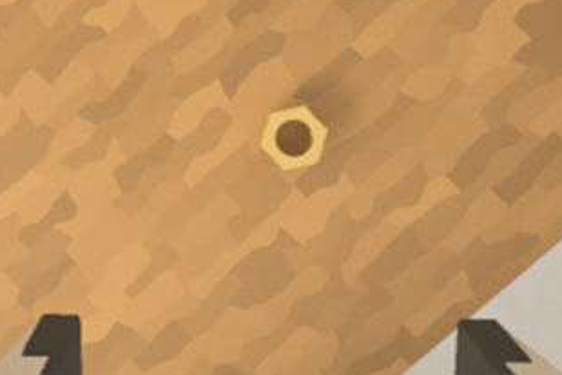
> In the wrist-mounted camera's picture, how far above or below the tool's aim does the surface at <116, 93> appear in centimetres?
1.7 cm up
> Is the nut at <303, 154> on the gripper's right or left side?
right
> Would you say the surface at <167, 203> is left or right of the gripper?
left
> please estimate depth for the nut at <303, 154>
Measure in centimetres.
about 41.7 cm
